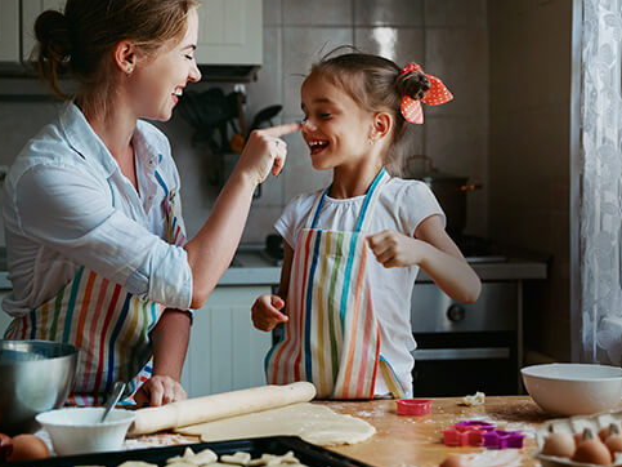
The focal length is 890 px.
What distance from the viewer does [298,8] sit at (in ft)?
9.90

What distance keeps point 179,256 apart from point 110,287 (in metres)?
0.19

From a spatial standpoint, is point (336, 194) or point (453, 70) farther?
point (453, 70)

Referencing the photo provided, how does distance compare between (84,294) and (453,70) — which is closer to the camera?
(84,294)

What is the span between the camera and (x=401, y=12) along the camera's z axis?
10.1ft

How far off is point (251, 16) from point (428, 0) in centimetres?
72

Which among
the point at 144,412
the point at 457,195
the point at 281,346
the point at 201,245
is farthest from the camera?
the point at 457,195

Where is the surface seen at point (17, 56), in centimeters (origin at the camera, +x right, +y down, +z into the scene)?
(-86, -52, 259)

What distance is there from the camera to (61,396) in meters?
1.08

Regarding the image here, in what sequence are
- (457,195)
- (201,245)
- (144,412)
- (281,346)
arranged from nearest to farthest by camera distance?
1. (144,412)
2. (201,245)
3. (281,346)
4. (457,195)

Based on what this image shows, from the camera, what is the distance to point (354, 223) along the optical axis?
1.73 m

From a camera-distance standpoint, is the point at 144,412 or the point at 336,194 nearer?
the point at 144,412

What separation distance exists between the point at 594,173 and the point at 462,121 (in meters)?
0.99

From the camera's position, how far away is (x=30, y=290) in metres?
1.51

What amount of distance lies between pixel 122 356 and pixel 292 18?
180 cm

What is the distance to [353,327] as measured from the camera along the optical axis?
160cm

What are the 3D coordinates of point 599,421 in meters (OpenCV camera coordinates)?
(0.34, 0.22, 1.08)

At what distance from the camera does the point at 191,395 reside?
2.44 m

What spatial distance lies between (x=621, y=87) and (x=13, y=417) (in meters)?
1.58

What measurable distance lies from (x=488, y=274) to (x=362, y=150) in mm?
887

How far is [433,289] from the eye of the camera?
2.48m

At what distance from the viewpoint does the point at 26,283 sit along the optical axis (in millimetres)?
1519

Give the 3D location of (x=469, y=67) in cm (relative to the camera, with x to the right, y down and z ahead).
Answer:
(55, -57, 312)
